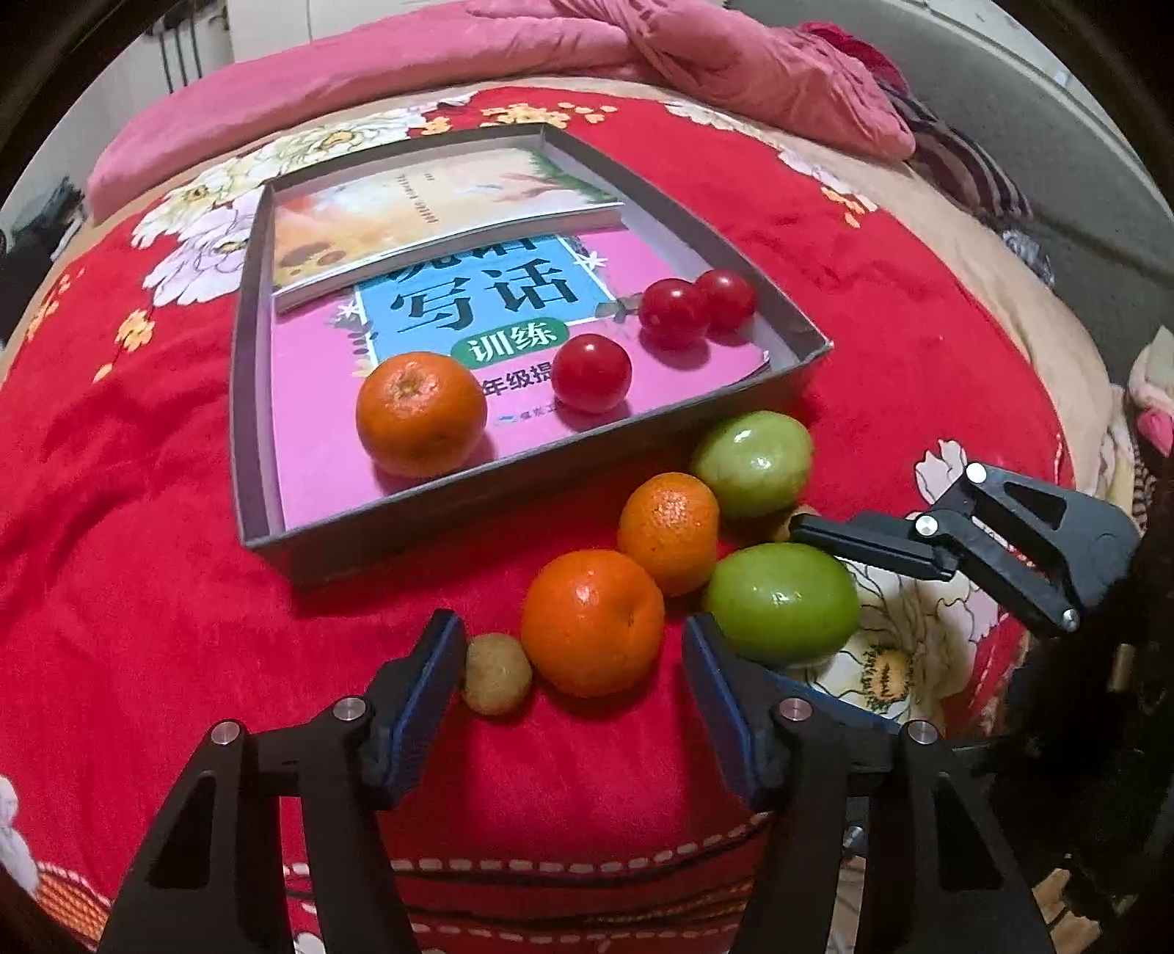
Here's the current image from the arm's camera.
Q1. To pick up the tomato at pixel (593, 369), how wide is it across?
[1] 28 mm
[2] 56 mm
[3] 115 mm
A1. [1] 28 mm

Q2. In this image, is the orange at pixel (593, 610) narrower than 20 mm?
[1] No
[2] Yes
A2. [1] No

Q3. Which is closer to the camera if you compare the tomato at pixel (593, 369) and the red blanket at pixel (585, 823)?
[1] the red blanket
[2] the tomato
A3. [1] the red blanket

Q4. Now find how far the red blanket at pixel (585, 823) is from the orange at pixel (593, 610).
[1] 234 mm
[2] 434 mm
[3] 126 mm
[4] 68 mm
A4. [4] 68 mm

